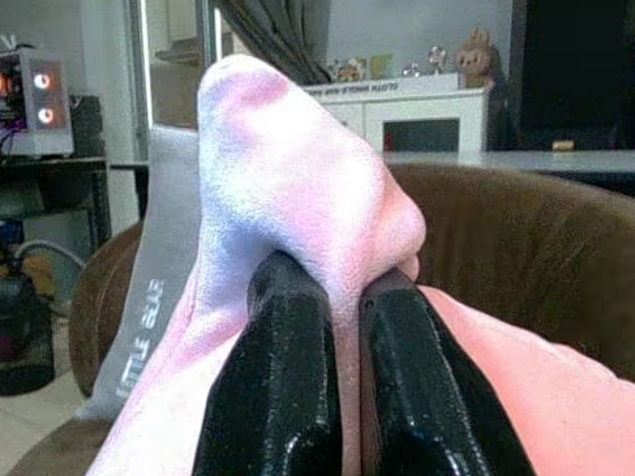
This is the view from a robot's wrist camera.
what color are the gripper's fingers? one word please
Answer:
black
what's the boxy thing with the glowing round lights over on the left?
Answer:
it's a desktop computer case with lit-up fans.
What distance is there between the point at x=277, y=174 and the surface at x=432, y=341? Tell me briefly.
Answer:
Around 0.042 m.
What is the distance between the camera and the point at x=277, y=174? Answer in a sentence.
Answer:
The point at x=277, y=174 sits about 0.095 m away.
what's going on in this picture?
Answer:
two black gripper fingers are pinching a soft pastel cloth in a living room, with a brown couch and a white cabinet behind it.
